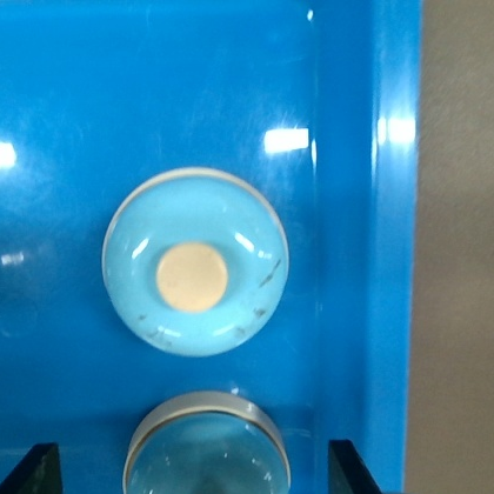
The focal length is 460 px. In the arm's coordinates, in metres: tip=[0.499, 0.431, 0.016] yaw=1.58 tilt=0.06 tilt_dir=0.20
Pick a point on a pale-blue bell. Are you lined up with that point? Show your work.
Pale-blue bell: at (206, 476)
Where the gripper would land: (193, 449)
Offset right in the picture ≈ 0.005 m
Offset up in the picture ≈ -0.001 m
Picture right, in the arm's axes = (cos(yaw), sin(yaw)) = (cos(1.58), sin(1.58)) = (-0.009, 1.000)
Picture up, in the arm's axes = (-sin(yaw), cos(yaw)) = (-1.000, -0.009)
Move = offset right × picture right + offset up × picture up = 0.005 × (-0.009, 1.000) + (-0.001) × (-1.000, -0.009) = (0.001, 0.005) m
Target = tip + move = (0.499, 0.431) + (0.001, 0.005) = (0.500, 0.436) m
Length of the move = √(0.001² + 0.005²) = 0.005 m
Lined up (within 0.02 m)? 0.005 < 0.02, so yes
